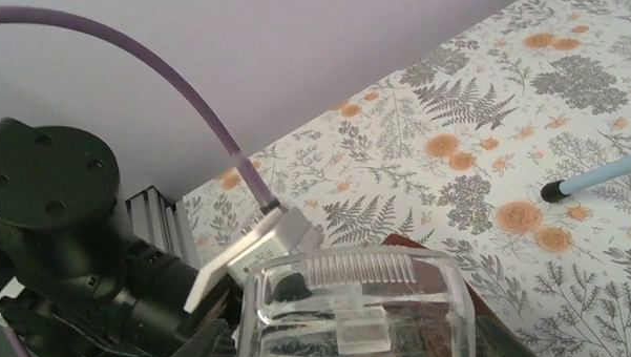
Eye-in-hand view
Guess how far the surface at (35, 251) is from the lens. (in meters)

Looks like 0.222 meters.

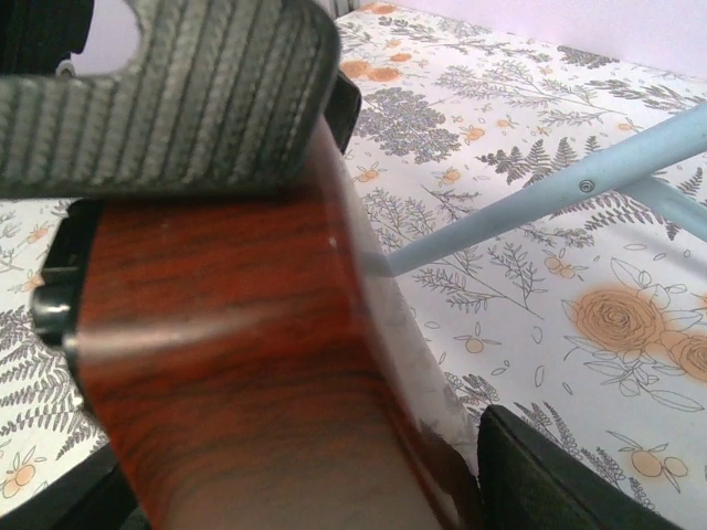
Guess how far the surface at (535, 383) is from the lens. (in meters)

Looks like 0.241 meters.

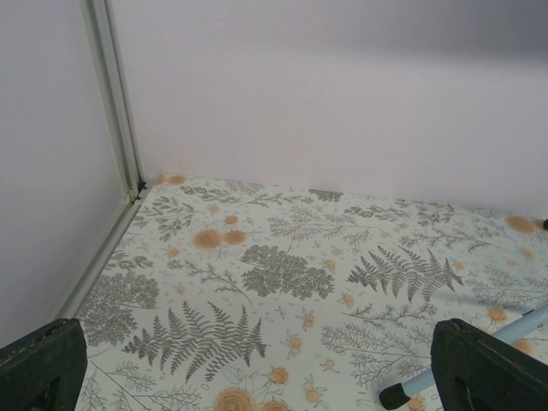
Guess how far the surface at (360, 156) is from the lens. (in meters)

Looks like 0.599 meters.

